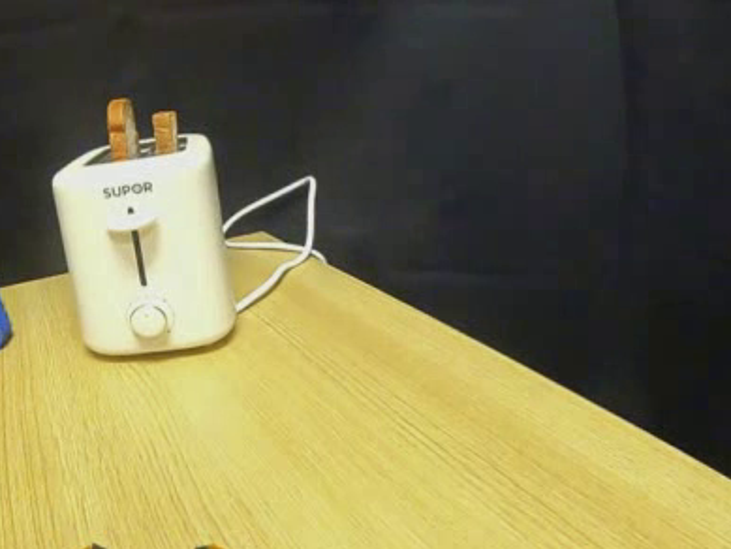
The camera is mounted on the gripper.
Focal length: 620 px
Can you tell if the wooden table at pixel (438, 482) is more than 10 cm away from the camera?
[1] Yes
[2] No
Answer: [1]
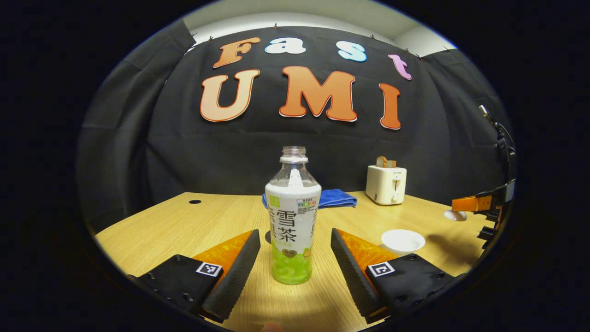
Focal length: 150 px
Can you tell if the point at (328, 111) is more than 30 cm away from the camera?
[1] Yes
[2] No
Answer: [1]
